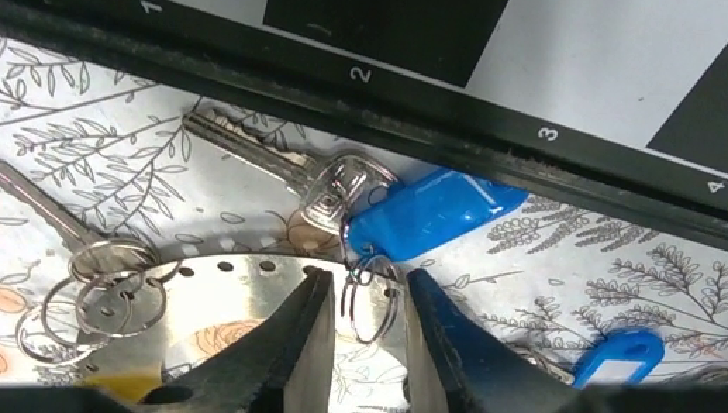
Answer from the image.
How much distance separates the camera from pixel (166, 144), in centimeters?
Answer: 14.3cm or so.
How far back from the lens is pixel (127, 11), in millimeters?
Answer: It's about 99mm away.
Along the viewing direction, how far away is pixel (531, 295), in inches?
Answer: Roughly 6.7in.
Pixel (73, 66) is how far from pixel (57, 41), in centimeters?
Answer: I get 3.2cm.
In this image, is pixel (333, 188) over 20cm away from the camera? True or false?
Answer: false
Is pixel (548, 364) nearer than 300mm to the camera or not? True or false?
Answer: true
